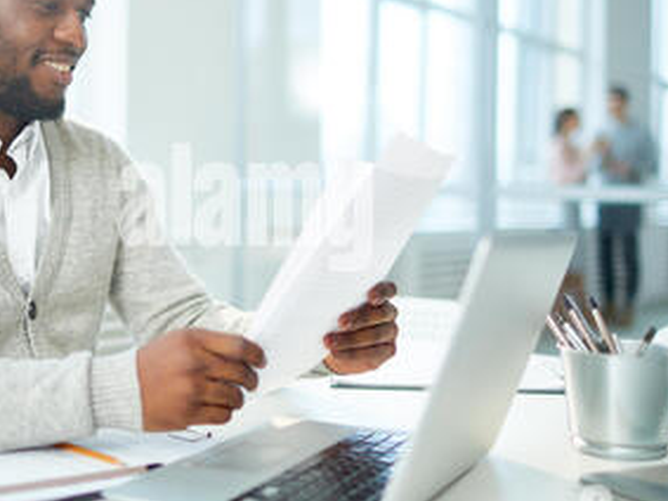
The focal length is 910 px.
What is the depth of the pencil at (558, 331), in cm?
96.9
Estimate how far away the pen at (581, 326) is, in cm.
93.7
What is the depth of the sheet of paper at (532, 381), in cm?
132.6
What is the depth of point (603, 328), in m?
0.93
